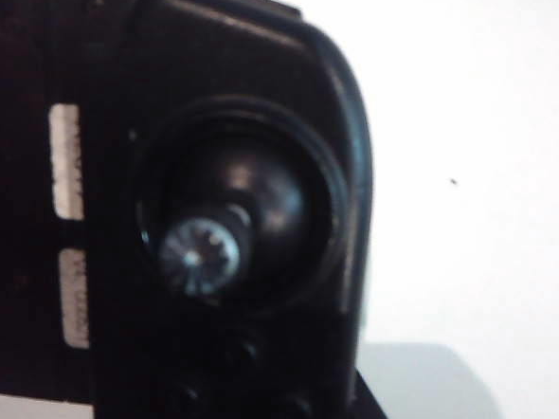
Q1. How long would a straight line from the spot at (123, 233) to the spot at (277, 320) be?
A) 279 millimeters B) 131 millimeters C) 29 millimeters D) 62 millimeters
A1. C

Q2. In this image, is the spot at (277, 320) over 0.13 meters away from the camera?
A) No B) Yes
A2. A

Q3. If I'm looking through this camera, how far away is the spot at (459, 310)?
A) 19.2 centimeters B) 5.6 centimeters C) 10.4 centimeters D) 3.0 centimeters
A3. C

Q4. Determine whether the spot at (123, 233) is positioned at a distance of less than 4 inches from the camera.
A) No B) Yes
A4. B

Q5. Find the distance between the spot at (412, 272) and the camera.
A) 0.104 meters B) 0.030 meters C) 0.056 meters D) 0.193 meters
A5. A

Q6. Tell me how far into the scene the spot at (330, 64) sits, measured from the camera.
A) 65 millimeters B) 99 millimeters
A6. A

